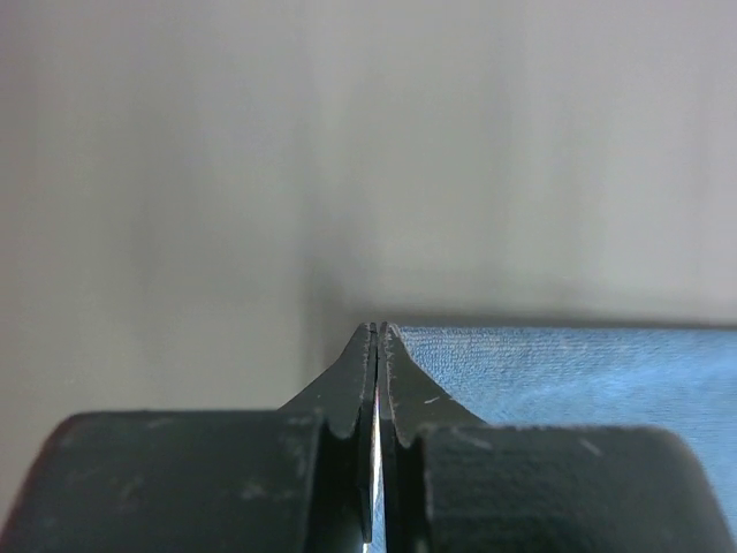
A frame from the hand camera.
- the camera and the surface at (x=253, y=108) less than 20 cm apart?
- Yes.
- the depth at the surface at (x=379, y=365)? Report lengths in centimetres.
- 10.5 cm.
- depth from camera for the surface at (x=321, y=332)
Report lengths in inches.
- 6.7 in.
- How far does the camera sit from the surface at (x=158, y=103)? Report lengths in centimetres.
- 14.6 cm.
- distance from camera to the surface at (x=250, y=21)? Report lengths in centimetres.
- 15.3 cm.
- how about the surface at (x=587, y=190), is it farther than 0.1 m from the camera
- Yes.
